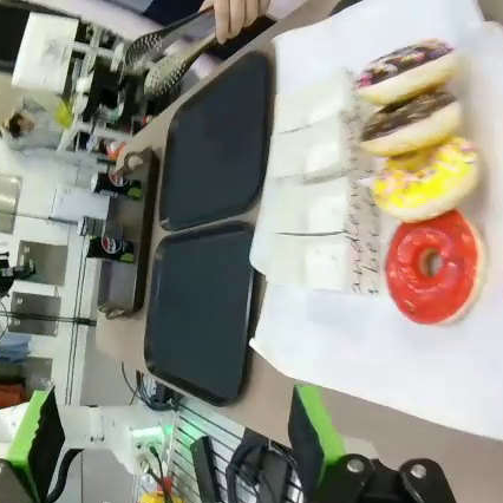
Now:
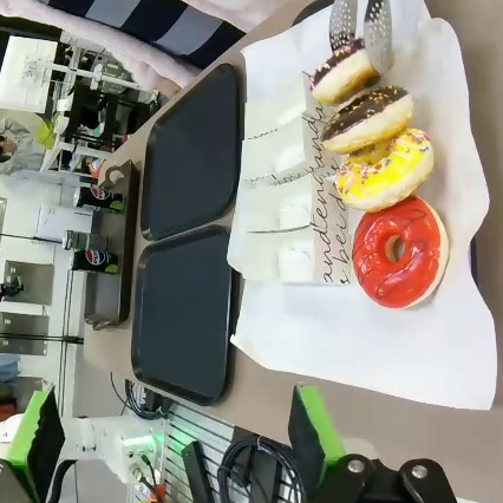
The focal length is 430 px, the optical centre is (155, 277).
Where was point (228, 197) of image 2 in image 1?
[253, 192]
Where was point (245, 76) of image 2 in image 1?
[275, 66]
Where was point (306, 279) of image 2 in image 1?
[333, 287]
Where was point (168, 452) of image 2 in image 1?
[176, 445]
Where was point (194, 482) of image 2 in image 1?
[201, 477]
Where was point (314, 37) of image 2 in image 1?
[353, 29]
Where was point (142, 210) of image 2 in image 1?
[161, 199]
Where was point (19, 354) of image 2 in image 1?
[30, 334]
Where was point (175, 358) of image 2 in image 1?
[190, 354]
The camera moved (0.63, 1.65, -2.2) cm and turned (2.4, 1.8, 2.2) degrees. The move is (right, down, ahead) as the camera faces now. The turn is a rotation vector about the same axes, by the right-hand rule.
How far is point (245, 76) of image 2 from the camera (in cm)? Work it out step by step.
Same point in image 1: (275, 66)
Lens distortion: too large to triangulate
Estimated depth: about 53.3 cm
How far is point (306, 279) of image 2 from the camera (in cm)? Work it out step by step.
Same point in image 1: (333, 287)
Lens distortion: too large to triangulate
Estimated depth: about 36.9 cm
